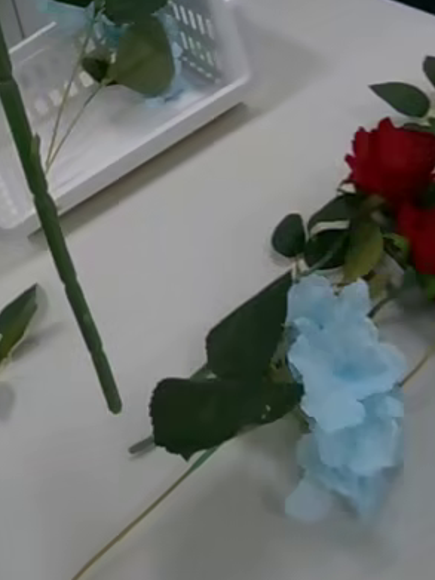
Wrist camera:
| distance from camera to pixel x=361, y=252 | 47.1 centimetres |
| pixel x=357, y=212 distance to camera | 46.3 centimetres |
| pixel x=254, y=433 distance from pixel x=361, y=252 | 16.7 centimetres |
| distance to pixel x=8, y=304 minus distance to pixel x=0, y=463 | 13.8 centimetres |
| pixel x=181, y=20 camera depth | 75.1 centimetres |
